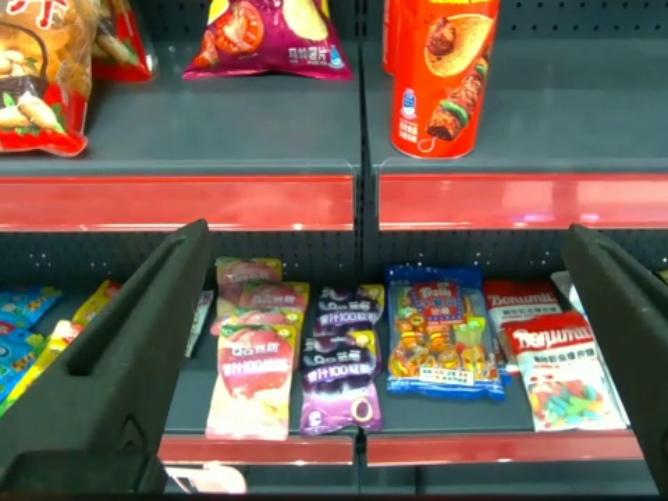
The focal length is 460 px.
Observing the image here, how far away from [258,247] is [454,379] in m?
0.378

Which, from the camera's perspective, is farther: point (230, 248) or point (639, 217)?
point (230, 248)

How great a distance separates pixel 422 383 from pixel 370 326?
4.98 inches

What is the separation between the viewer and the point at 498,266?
787 mm

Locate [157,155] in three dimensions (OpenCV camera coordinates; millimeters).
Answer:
(-129, -71, 345)

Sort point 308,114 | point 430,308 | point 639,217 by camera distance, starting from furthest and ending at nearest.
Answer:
point 430,308 > point 308,114 > point 639,217

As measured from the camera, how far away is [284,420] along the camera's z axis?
2.009 ft

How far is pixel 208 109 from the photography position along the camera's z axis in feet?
1.362

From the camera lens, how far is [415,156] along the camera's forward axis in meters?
0.332

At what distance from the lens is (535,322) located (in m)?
0.672

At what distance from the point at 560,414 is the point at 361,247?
0.387m

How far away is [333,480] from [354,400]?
0.129 metres

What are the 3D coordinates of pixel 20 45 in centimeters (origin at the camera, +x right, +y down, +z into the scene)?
(-24.0, -15.7, 36.2)

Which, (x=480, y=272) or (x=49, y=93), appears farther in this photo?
(x=480, y=272)

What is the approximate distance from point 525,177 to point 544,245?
0.506 metres

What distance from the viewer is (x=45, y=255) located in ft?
2.759

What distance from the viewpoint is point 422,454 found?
0.603 metres

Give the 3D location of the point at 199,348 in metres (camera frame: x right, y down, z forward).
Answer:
(-0.209, 0.155, 0.728)

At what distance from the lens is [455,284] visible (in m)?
0.743

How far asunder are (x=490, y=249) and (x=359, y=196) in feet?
1.644

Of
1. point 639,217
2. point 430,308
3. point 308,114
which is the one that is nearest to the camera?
point 639,217

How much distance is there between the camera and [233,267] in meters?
0.777

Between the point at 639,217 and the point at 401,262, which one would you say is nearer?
the point at 639,217
